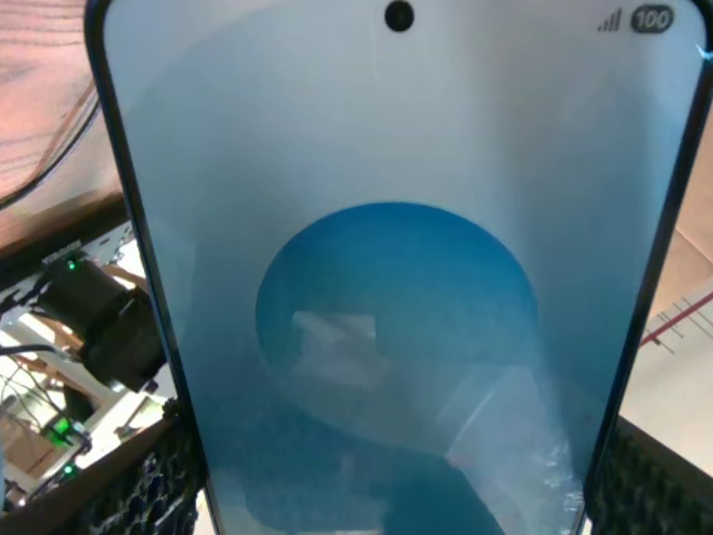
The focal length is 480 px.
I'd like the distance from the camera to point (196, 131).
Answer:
66mm
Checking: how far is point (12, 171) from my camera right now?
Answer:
377mm
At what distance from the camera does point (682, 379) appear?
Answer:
2536mm
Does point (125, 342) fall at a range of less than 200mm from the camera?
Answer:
no
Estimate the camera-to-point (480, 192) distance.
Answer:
65mm
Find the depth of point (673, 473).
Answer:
68mm
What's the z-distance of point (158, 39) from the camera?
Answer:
61mm
